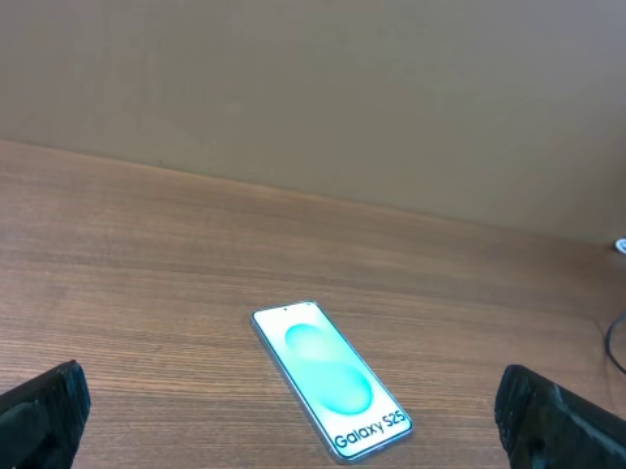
what is distance of pixel (64, 180) to the camera
Roughly is fine.
Answer: ~49 cm
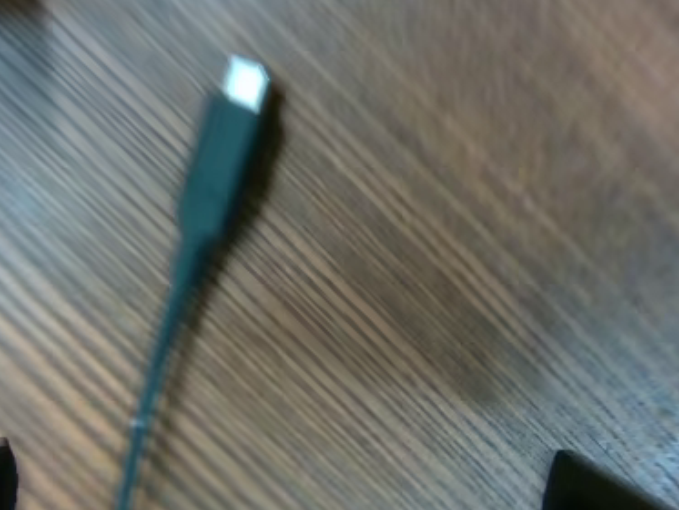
what is distance of pixel (517, 20) to the camera
Roughly is fine.
Answer: ~10 cm
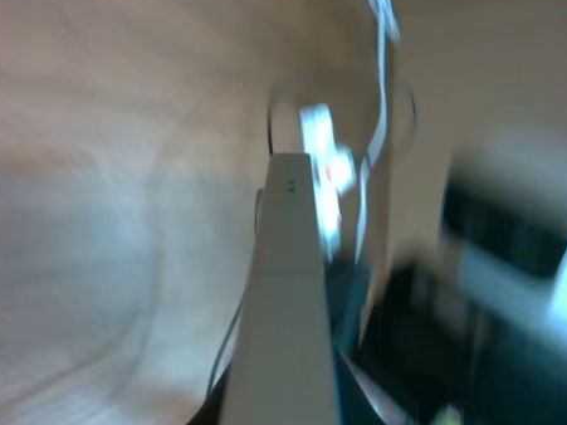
what is distance of pixel (317, 296) to the camera
Roughly is fine.
Answer: ~8 cm
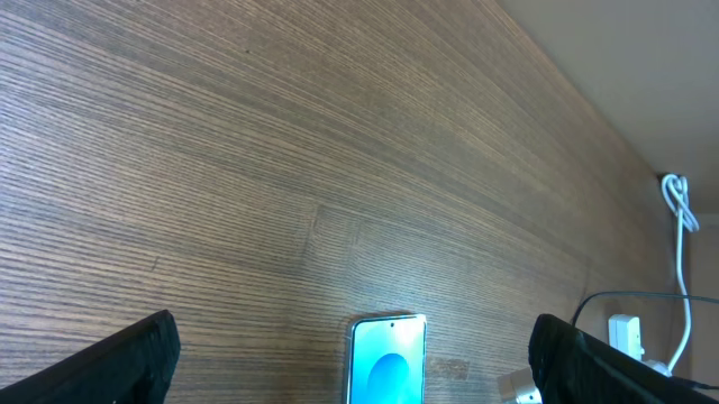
what is distance of pixel (403, 156) to the camera
Roughly is fine.
Answer: ~30 cm
